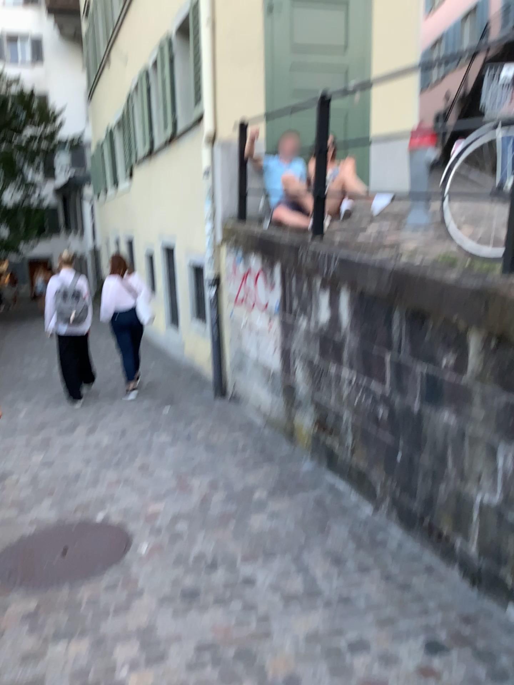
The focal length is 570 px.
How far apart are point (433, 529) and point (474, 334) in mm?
1057

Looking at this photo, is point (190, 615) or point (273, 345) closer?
point (190, 615)

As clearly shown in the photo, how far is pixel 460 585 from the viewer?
8.50 ft

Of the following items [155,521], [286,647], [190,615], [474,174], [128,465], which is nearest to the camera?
[286,647]

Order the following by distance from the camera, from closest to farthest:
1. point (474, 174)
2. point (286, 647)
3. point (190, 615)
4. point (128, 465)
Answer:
point (286, 647)
point (190, 615)
point (474, 174)
point (128, 465)

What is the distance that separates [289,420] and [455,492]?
2.00m

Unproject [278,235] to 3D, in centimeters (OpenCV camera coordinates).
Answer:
(17, -76, 433)

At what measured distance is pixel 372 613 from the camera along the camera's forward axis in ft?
8.08

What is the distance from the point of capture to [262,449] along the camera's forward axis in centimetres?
463

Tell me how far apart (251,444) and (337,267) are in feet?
6.48

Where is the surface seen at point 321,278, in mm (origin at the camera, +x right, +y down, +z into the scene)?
(420, -365, 3654)

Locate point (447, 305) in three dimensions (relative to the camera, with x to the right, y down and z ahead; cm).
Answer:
(84, -13, 249)

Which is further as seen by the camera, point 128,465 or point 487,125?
point 128,465

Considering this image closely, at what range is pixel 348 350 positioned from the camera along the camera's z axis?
11.5 ft

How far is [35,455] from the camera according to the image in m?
4.80

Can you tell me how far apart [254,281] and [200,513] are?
7.07 ft

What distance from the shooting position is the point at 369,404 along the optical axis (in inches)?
131

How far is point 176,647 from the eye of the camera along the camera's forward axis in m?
2.34

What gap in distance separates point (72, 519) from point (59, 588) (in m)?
0.81

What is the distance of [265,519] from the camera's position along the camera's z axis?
3.43m

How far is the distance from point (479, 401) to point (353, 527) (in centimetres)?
121

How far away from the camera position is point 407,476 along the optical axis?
9.89ft
